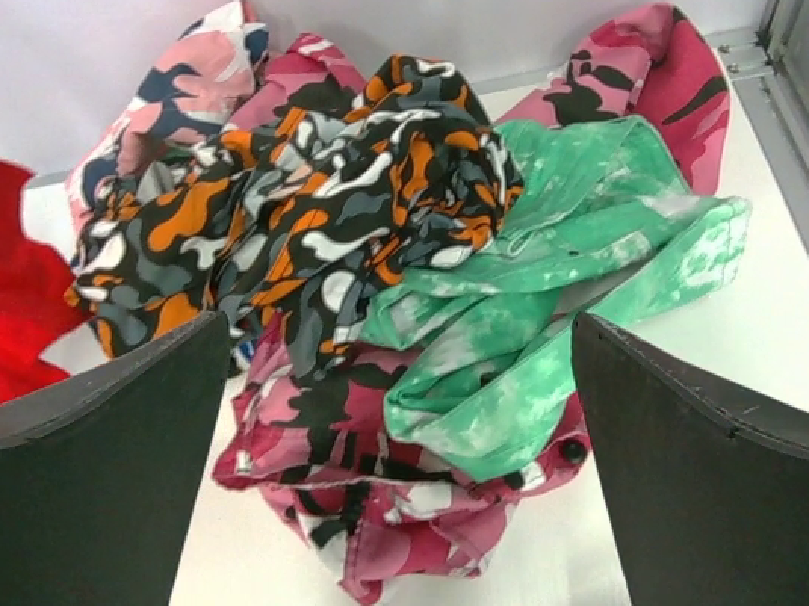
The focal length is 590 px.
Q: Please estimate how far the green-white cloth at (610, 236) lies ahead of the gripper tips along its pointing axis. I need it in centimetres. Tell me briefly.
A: Roughly 20.4 cm.
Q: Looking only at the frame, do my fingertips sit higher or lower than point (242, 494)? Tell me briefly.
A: The fingertips are higher in the frame.
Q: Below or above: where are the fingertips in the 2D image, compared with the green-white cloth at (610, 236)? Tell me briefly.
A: In the 2D image, the fingertips are below the green-white cloth at (610, 236).
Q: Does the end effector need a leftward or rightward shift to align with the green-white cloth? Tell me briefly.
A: That's right.
